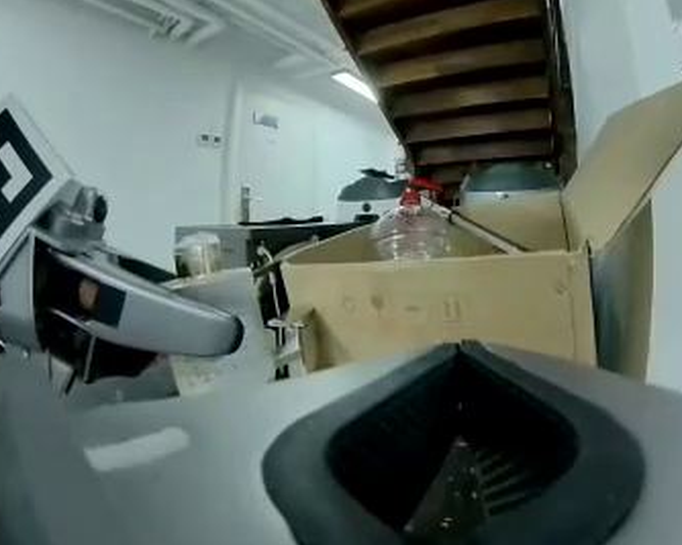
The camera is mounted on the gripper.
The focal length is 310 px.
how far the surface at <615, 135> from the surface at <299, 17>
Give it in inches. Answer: 101.5
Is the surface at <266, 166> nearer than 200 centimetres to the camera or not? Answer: no
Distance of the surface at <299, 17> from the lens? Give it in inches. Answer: 79.9
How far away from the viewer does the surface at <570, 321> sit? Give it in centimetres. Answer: 29.9
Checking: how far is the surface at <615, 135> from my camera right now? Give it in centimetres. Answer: 38.4
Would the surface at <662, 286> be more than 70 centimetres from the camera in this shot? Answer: no
